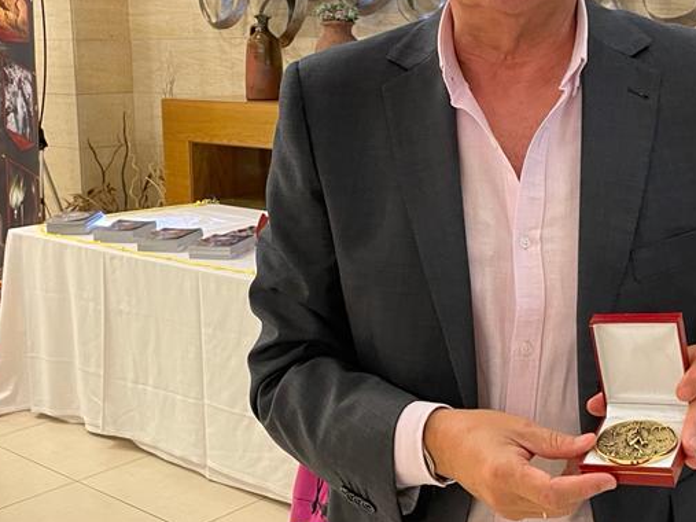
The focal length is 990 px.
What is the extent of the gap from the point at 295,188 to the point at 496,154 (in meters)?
0.21

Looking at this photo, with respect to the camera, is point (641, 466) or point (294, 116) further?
point (294, 116)

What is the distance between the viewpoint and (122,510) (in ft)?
10.6

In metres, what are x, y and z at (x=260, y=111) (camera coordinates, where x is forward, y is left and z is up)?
(4.78, 0.42, 0.72)

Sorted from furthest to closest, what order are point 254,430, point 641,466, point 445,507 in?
point 254,430 → point 445,507 → point 641,466

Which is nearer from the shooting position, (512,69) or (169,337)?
(512,69)

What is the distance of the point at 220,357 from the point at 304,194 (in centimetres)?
221

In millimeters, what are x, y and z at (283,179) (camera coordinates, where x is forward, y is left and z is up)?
(1060, 69, 88)

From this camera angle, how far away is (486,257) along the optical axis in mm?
981

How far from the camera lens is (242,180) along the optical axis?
18.2 feet

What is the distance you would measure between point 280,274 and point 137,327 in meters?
2.51

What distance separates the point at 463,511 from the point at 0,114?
3.95m

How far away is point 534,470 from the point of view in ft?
2.62

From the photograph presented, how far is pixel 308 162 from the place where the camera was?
1026 millimetres

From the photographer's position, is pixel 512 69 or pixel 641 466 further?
pixel 512 69

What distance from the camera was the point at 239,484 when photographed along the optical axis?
10.9ft

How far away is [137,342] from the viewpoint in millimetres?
3495

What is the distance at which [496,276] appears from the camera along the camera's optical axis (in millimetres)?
981

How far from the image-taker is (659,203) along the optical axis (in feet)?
3.05

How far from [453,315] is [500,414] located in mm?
121

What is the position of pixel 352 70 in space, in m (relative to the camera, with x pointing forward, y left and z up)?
(1.04, 0.00, 0.20)

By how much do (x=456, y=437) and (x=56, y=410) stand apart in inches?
132

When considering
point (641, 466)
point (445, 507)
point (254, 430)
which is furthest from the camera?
point (254, 430)
